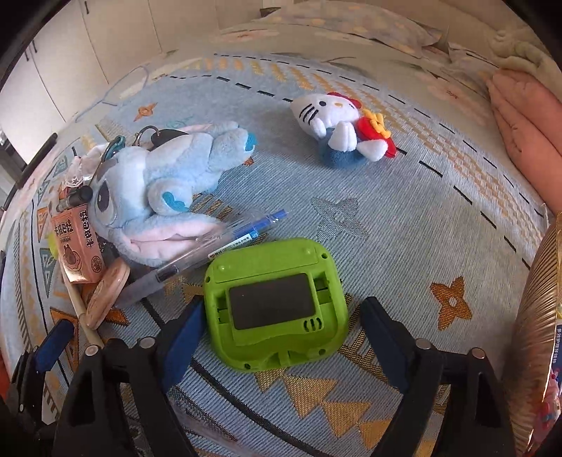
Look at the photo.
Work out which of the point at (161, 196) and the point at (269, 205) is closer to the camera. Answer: point at (161, 196)
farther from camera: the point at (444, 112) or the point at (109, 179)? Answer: point at (444, 112)
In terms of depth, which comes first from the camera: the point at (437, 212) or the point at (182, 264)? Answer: point at (182, 264)
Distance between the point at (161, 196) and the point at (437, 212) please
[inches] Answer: 7.5
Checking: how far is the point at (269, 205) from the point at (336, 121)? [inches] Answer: 3.2
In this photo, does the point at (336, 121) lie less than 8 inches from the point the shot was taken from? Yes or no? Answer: Yes.
